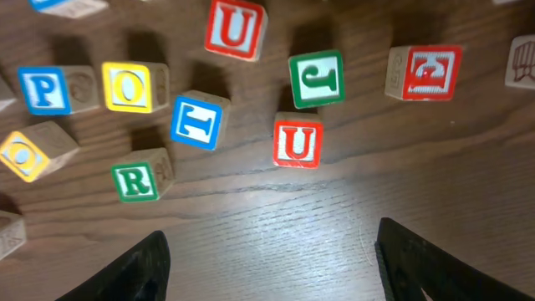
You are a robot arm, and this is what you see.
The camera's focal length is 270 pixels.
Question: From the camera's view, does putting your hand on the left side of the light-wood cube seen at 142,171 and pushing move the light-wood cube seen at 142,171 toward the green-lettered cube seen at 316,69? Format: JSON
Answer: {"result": "yes"}

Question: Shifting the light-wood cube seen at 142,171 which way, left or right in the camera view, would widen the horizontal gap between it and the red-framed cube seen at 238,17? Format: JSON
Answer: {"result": "left"}

